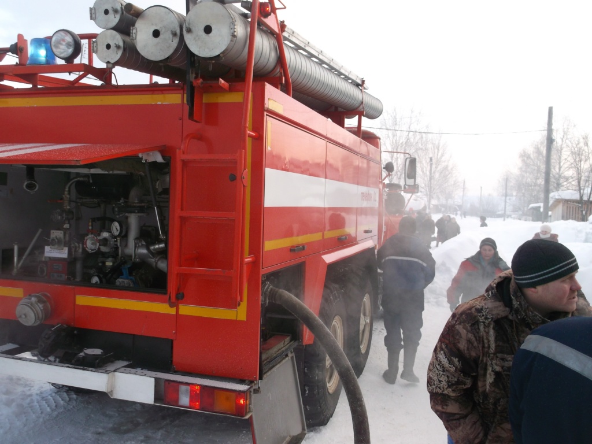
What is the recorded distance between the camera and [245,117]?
8.38 ft

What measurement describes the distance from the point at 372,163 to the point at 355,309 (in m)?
1.98

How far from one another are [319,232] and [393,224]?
515 centimetres

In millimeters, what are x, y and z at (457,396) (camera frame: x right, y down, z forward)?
(706, 764, 2027)

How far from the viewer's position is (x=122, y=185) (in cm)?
361

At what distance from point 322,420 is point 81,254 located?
2.39 meters

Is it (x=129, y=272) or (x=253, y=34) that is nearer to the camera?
(x=253, y=34)

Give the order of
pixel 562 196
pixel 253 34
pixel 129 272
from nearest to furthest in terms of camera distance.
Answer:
pixel 253 34 < pixel 129 272 < pixel 562 196

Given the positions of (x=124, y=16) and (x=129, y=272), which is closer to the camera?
(x=124, y=16)

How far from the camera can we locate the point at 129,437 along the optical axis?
368cm

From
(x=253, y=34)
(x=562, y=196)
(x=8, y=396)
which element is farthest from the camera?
(x=562, y=196)

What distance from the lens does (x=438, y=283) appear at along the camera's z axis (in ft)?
34.4

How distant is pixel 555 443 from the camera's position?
1.32m

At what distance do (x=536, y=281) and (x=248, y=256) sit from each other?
1.51 metres

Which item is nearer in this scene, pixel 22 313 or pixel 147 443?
pixel 22 313

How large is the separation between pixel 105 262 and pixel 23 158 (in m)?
1.21

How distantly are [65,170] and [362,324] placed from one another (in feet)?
11.7

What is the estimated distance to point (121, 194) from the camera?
3623 mm

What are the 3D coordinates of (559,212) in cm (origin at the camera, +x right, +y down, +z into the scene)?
(2301, -83, 4031)

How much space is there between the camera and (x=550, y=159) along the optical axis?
69.8 ft

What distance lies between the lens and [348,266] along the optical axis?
16.6 ft

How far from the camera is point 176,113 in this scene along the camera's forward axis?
288cm

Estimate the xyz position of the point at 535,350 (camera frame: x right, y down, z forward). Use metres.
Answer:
(0.72, 0.39, 1.40)
